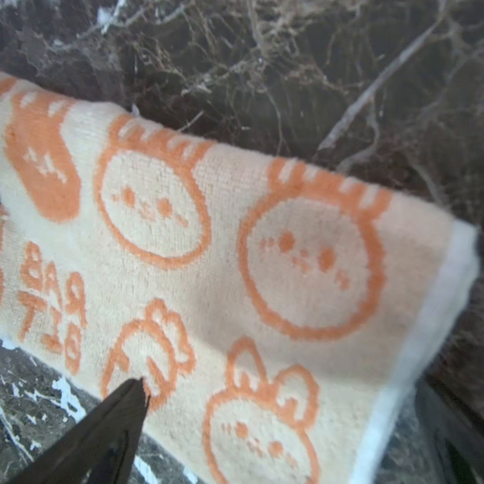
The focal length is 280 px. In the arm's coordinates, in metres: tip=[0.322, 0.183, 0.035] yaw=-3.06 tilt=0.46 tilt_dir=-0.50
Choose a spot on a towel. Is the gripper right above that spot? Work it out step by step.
Towel: at (195, 264)
Spot straight below the gripper: (280, 385)
Error right in the image: about -0.034 m
Error up in the image: about 0.036 m
Image right, in the arm's axes = (cos(yaw), sin(yaw)) = (cos(-3.06), sin(-3.06)) = (-0.997, -0.082)
Image up, in the arm's axes = (-sin(yaw), cos(yaw)) = (0.082, -0.997)
Move = error right * image right + error up * image up = -0.034 * (-0.997, -0.082) + 0.036 * (0.082, -0.997) = (0.037, -0.033) m
Target = tip + move = (0.322, 0.183) + (0.037, -0.033) = (0.359, 0.150) m
Length of the move = sqrt(0.037^2 + (-0.033)^2) = 0.050 m
Lined up (within 0.02 m)? 0.050 >= 0.02, so no
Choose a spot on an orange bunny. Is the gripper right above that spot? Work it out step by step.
Orange bunny: at (260, 415)
Spot straight below the gripper: (280, 385)
Error right in the image: about -0.008 m
Error up in the image: about -0.015 m
Image right, in the arm's axes = (cos(yaw), sin(yaw)) = (cos(-3.06), sin(-3.06)) = (-0.997, -0.082)
Image up, in the arm's axes = (-sin(yaw), cos(yaw)) = (0.082, -0.997)
Move = error right * image right + error up * image up = -0.008 * (-0.997, -0.082) + (-0.015) * (0.082, -0.997) = (0.007, 0.016) m
Target = tip + move = (0.322, 0.183) + (0.007, 0.016) = (0.329, 0.199) m
Length of the move = sqrt(0.007^2 + 0.016^2) = 0.017 m
Lined up (within 0.02 m)? 0.017 < 0.02, so yes
